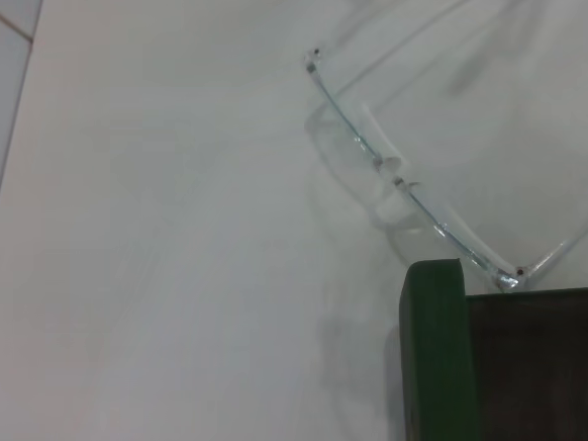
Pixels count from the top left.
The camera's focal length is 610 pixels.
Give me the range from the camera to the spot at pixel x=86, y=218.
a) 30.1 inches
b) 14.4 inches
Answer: b
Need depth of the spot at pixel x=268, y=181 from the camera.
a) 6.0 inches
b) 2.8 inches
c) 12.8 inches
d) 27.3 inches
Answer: c
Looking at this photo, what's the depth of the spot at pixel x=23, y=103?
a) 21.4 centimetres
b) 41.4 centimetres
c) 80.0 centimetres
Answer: b
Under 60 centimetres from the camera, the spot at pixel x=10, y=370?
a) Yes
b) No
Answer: a
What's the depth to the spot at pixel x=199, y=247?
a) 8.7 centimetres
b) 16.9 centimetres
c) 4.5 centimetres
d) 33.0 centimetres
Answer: d
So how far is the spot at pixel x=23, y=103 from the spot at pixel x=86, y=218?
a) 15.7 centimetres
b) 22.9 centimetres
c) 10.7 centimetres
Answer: c
